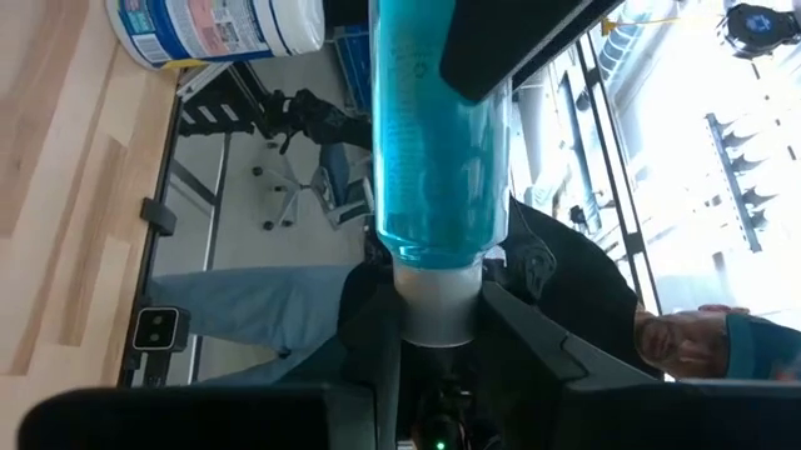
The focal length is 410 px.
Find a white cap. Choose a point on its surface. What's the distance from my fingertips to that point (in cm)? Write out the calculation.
Where the fingertips would meet: at (440, 299), depth ≈ 11.0 cm
White cap: at (438, 293), depth ≈ 9.4 cm
Forward = object depth - fingertip depth = 9.4 - 11.0 = -1.6 cm
Right of the fingertips ≈ -0.2 cm
Down from the fingertips ≈ -0.4 cm
Straight-line distance = sqrt(forward^2 + right^2 + down^2) = sqrt((-1.6)^2 + (-0.2)^2 + (-0.4)^2) = 1.7 cm
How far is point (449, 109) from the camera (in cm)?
8.3
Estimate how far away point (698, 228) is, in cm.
231.1
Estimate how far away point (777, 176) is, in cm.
193.1
